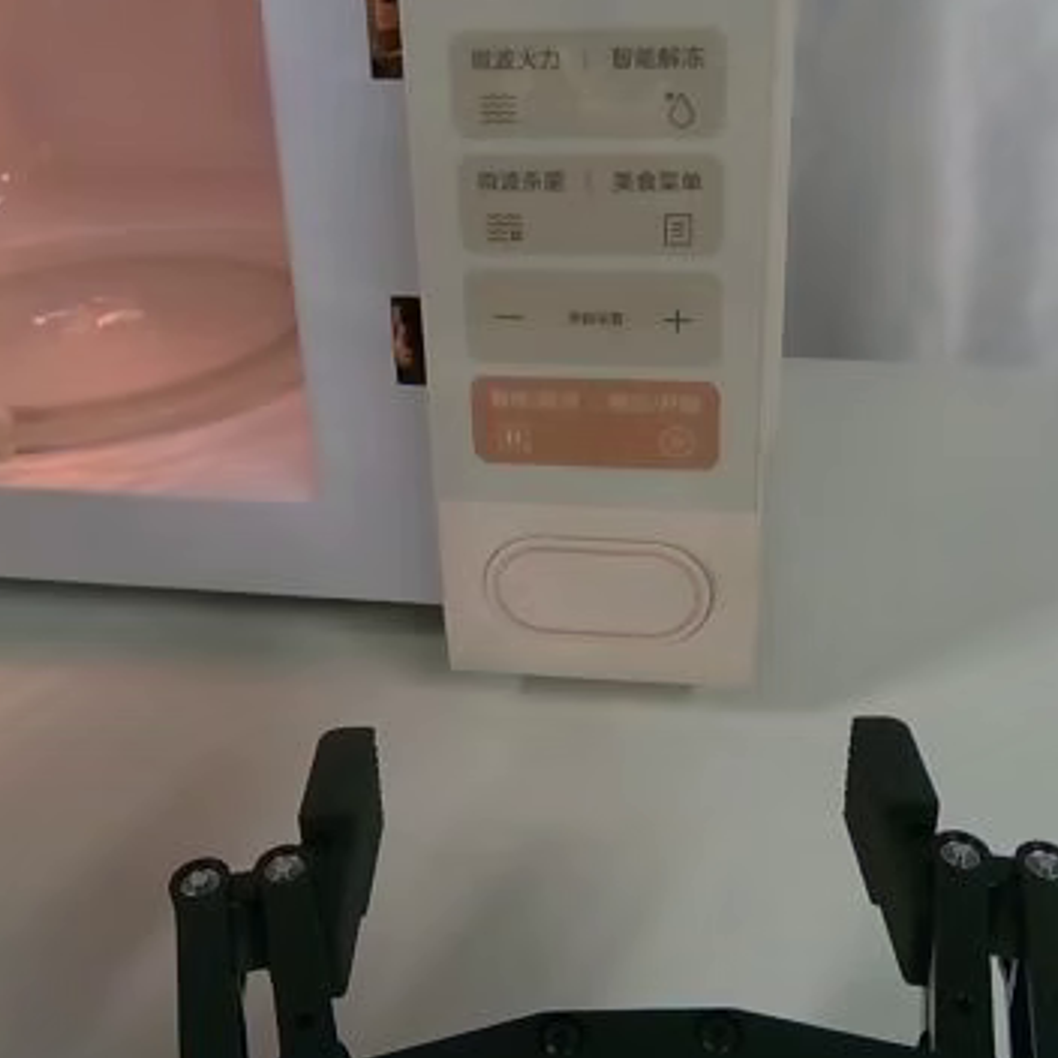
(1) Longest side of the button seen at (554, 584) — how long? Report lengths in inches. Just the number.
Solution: 2.2
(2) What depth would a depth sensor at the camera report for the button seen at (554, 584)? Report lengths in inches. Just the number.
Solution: 11.8
